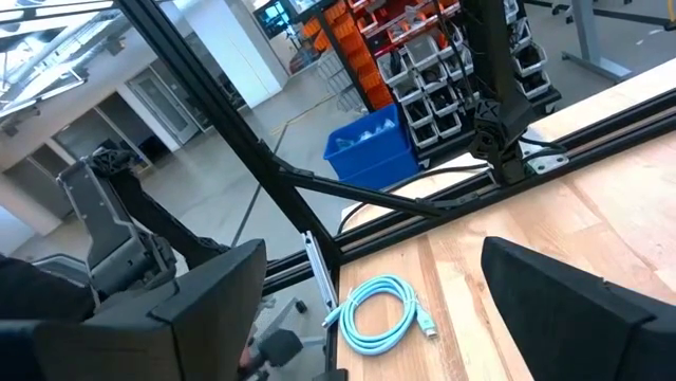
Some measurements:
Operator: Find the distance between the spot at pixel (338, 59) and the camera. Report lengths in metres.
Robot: 2.429 metres
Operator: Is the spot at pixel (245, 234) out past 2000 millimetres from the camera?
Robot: yep
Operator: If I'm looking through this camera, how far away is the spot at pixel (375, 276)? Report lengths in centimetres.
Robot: 57.9 centimetres
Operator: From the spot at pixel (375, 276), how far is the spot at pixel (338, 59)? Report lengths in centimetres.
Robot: 214.7 centimetres
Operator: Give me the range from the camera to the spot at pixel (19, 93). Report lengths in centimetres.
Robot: 453.3 centimetres
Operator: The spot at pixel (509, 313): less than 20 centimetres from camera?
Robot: yep
